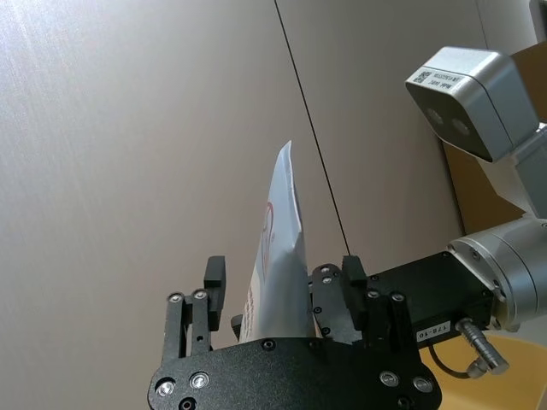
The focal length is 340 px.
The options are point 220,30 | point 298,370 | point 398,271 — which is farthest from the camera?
point 220,30

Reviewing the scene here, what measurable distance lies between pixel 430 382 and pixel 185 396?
0.084 meters

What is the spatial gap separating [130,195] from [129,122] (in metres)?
0.093

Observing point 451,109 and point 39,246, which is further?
point 39,246

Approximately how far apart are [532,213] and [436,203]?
2.329 feet

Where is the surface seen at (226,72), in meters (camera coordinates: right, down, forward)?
(-0.071, -0.206, 0.514)

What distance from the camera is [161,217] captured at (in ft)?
1.424

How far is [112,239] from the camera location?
15.60 inches

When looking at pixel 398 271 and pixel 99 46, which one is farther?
pixel 99 46

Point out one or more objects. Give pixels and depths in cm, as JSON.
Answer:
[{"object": "wall", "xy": [127, 127], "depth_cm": 42.1}]

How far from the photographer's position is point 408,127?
78.4 cm

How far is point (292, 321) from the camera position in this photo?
145 mm

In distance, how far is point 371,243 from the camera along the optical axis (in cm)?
67.6

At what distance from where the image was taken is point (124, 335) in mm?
390

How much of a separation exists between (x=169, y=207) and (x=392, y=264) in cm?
48.8

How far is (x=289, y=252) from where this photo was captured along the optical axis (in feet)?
0.458

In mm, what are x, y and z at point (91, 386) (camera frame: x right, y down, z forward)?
(-199, 197, 364)

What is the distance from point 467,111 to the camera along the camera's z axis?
12.7 centimetres
